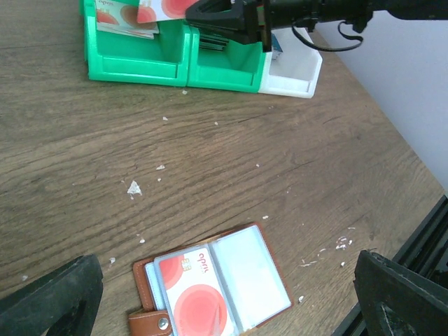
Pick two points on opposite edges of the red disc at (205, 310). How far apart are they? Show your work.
Real size ≈ 5.2 cm
Edges: (174, 310), (226, 310)
Apparent size = 226 − 174 = 52 px
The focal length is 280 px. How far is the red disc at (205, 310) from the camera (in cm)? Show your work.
Depth = focal length × real size ÷ apparent size = 280 × 5.2 ÷ 52 = 28.0 cm
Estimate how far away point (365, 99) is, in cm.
64.0
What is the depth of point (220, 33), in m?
0.339
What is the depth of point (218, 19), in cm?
31.3
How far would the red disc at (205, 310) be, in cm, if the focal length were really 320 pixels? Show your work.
Depth = focal length × real size ÷ apparent size = 320 × 5.2 ÷ 52 = 32.0 cm
